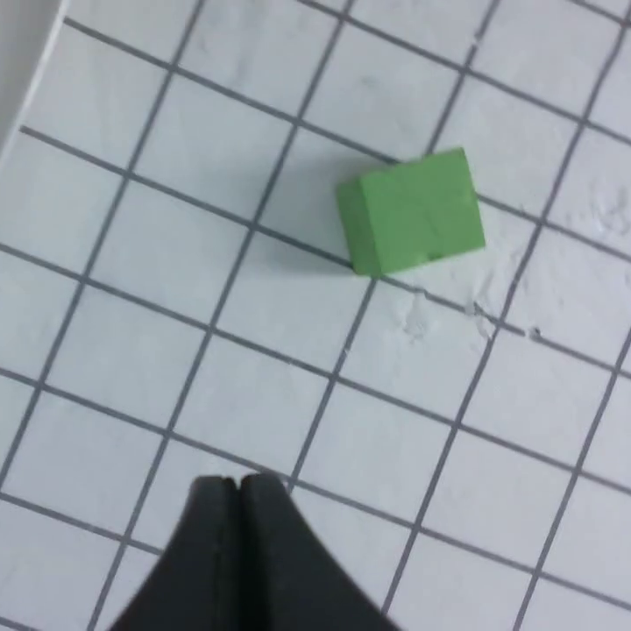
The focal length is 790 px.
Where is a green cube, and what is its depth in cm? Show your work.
Pixel: (408, 202)
Edges: (345, 232), (475, 196)
Span in pixels = √((475 - 345)² + (232 - 196)²) = 135 px
Actual span ≈ 4.5 cm
Depth = focal length · actual span / span in pixels = 790 · 4.5 / 135 = 26.3 cm
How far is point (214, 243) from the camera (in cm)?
28.6
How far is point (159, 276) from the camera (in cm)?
28.5
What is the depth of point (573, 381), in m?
0.295
